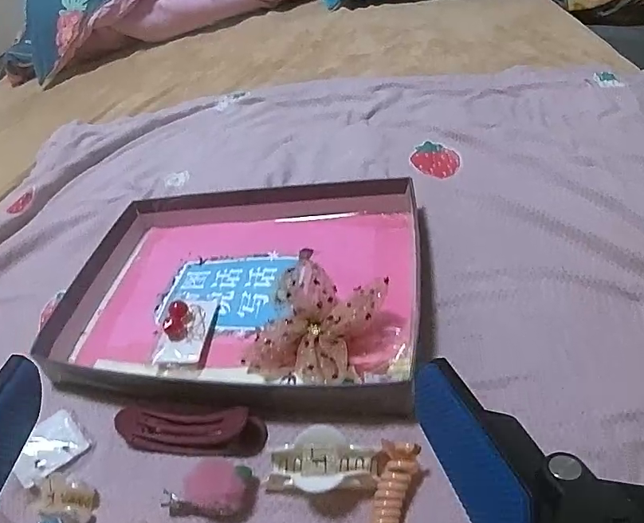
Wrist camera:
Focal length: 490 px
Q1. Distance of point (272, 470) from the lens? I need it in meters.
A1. It's roughly 0.295m from the lens.

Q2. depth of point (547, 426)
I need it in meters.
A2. It's 0.280m away.

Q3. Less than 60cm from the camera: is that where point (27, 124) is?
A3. No.

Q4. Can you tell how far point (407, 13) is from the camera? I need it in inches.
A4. Depth: 40.0in.

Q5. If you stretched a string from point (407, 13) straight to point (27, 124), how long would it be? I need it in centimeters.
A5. roughly 95.1cm

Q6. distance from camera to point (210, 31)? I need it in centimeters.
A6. Its depth is about 124.9cm.

